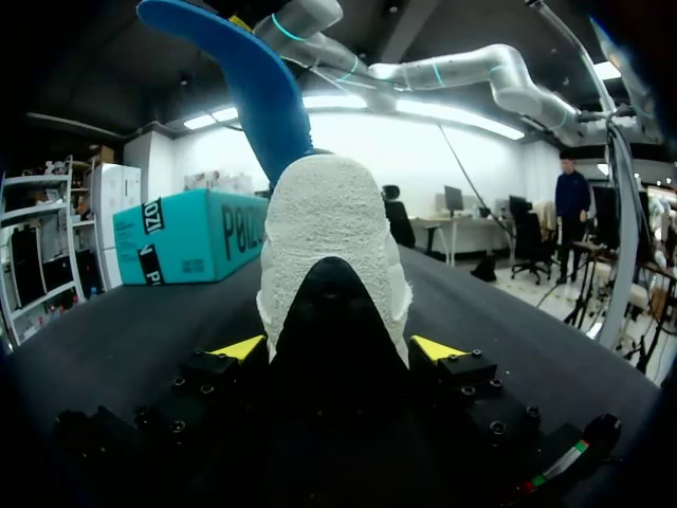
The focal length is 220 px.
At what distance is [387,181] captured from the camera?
3153 millimetres

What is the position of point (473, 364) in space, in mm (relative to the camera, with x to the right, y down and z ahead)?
(48, 37, 62)

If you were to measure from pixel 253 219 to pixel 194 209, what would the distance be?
232 millimetres

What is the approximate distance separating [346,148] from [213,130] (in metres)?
2.236

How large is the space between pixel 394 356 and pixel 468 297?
185 millimetres

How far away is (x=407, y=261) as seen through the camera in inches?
16.24

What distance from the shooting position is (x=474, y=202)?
3.263 metres

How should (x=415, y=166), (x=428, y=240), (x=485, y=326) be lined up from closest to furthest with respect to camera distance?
1. (x=485, y=326)
2. (x=428, y=240)
3. (x=415, y=166)

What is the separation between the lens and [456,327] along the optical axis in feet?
0.546

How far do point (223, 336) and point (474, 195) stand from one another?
4148mm

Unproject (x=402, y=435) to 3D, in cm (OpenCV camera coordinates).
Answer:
(2.9, 8.1, 7.6)

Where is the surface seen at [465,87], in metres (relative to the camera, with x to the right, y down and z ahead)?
(1.979, -2.691, 2.275)

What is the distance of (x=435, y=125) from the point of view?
301.6 cm

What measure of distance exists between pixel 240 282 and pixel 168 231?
16.5cm

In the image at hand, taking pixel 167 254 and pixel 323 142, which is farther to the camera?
pixel 323 142

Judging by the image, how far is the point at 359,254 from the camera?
0.309 feet

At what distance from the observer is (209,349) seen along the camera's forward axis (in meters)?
0.148

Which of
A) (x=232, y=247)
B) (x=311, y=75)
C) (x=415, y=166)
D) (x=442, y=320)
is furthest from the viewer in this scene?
(x=415, y=166)

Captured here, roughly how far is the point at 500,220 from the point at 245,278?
3.920m

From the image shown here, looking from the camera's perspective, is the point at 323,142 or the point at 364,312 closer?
the point at 364,312

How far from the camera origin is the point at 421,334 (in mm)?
163

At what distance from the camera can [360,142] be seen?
300.8 centimetres
